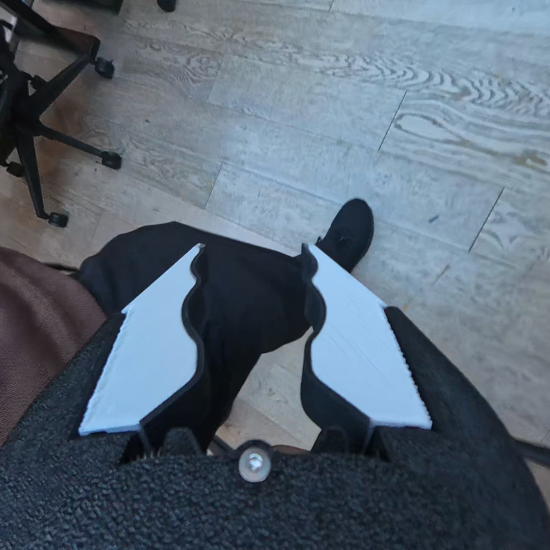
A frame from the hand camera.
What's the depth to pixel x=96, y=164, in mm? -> 1172
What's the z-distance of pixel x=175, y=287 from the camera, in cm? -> 10.1
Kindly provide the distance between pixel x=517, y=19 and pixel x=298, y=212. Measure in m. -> 0.663
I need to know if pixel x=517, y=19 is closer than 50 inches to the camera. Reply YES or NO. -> YES
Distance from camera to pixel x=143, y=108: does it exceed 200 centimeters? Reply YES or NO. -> NO
